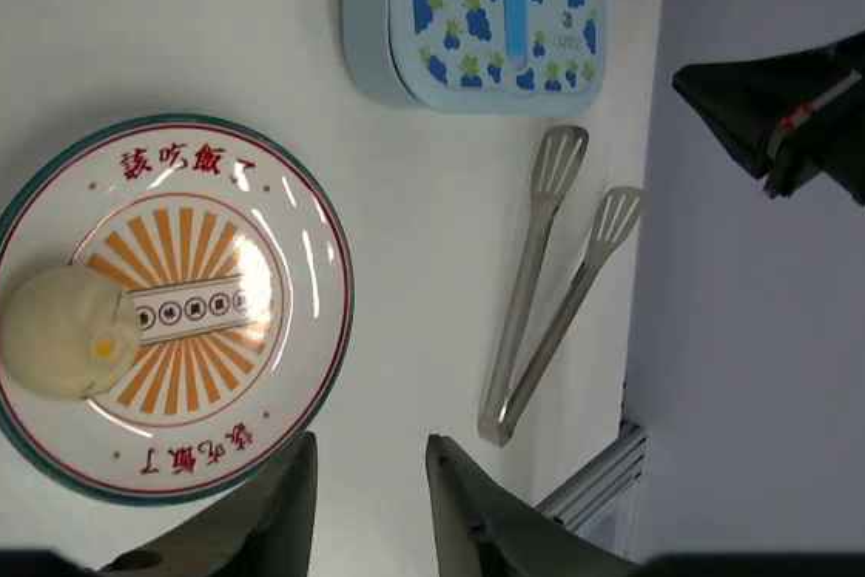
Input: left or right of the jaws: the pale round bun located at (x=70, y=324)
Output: left
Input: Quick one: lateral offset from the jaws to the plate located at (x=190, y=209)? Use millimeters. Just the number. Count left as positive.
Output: +97
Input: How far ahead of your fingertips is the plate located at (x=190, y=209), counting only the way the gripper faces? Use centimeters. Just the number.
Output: 17.5
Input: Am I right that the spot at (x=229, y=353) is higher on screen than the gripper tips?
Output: yes
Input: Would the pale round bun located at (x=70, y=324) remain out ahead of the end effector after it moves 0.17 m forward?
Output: no
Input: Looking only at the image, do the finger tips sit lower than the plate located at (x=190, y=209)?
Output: yes
